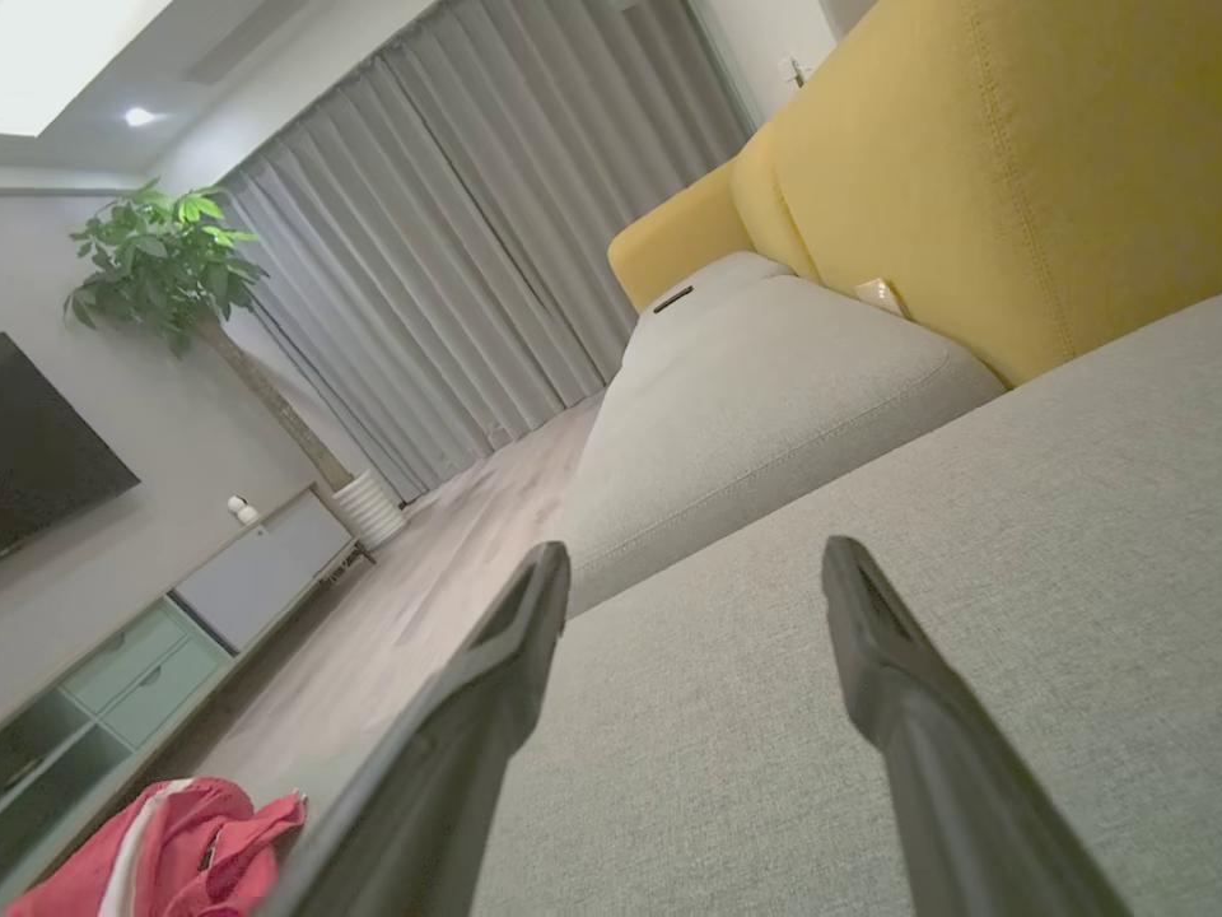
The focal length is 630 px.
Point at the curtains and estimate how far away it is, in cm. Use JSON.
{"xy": [483, 229], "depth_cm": 354.1}
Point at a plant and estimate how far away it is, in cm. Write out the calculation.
Location: (159, 247)
Edge pixels: (82, 322), (227, 223)
Apparent size = √((227 − 82)² + (322 − 223)²) = 176 px
Physical size ≈ 75.9 cm
Distance from the camera = focal length × physical size / apparent size = 630 × 75.9 / 176 = 271.7 cm
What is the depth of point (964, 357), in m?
0.66
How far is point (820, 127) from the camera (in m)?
0.92
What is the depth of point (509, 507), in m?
2.58
